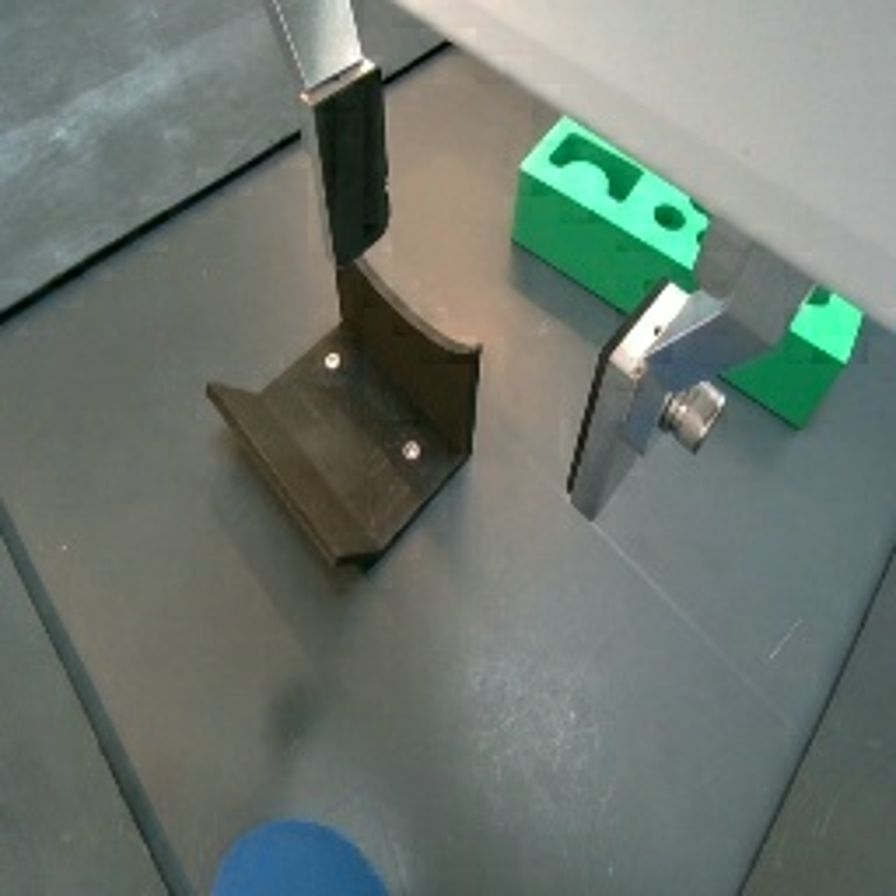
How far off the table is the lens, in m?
0.285
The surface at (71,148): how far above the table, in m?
0.045
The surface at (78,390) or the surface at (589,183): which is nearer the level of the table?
surface at (78,390)
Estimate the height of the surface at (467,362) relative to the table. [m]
0.066
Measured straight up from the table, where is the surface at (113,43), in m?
0.073
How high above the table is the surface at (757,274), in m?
0.226
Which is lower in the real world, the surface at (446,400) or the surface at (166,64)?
surface at (446,400)
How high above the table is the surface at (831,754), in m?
0.015
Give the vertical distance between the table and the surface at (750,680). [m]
0.000
